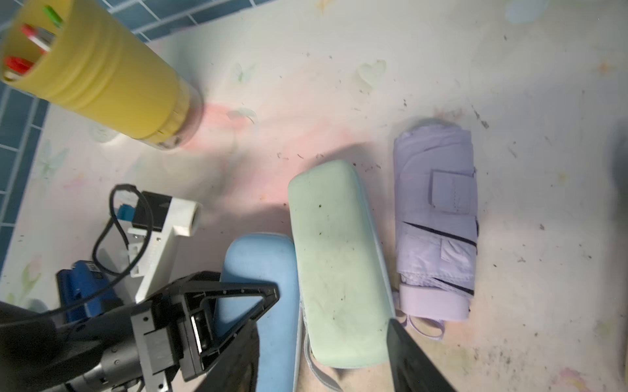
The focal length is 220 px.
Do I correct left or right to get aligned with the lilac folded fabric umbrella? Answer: right
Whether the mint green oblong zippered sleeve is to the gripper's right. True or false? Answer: True
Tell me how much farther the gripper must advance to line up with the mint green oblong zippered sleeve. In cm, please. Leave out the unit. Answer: 9.1
